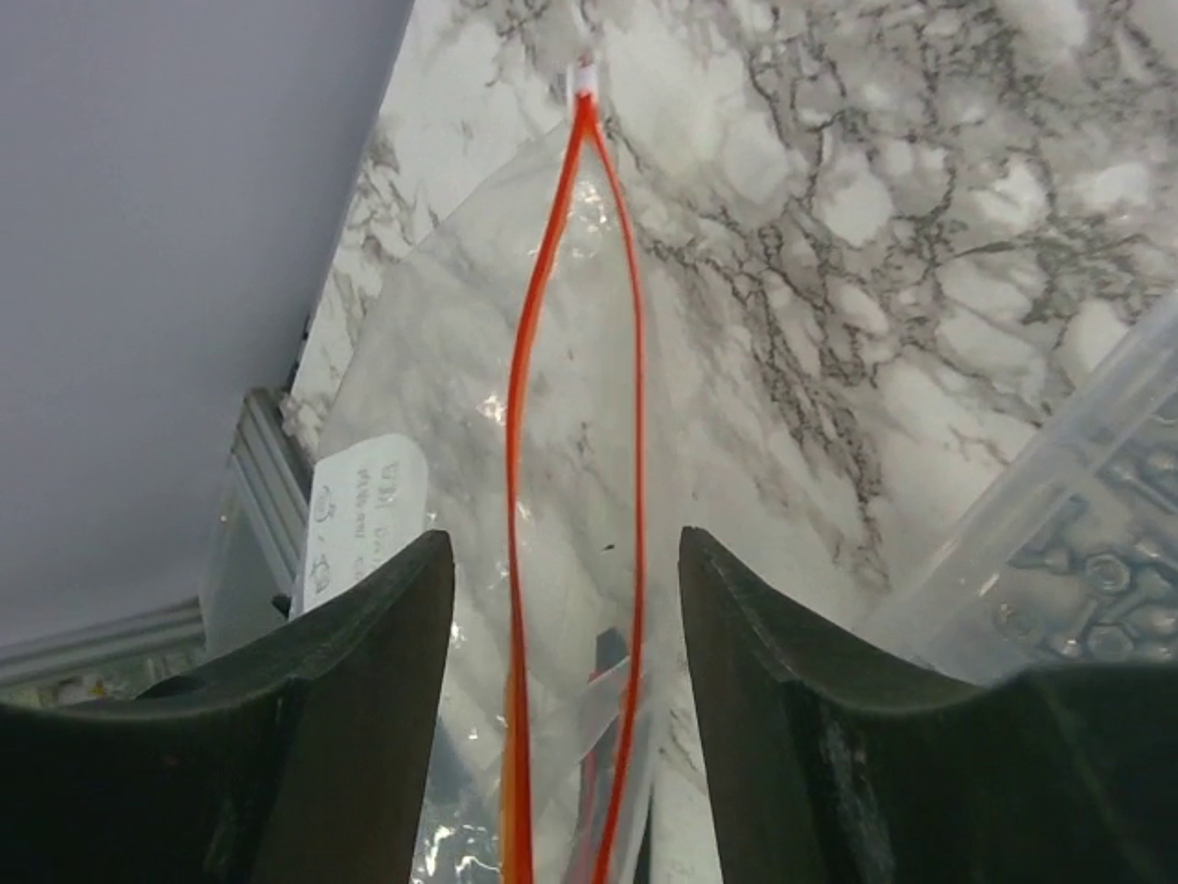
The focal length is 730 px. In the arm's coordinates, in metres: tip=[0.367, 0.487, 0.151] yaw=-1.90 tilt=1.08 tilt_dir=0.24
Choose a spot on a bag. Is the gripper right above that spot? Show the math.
Bag: at (554, 507)
Spot straight below the gripper: (847, 493)
Error right in the image ~ -0.146 m
Error up in the image ~ -0.015 m
Image right, in the arm's axes = (cos(yaw), sin(yaw)) = (cos(-1.90), sin(-1.90)) = (-0.323, -0.946)
Image up, in the arm's axes = (-sin(yaw), cos(yaw)) = (0.946, -0.323)
Move = error right * image right + error up * image up = -0.146 * (-0.323, -0.946) + (-0.015) * (0.946, -0.323) = (0.033, 0.143) m
Goal = tip + move = (0.367, 0.487) + (0.033, 0.143) = (0.400, 0.630) m
Length of the move = sqrt(0.033**2 + 0.143**2) = 0.147 m
Lined up (within 0.02 m)? 0.147 >= 0.02, so no
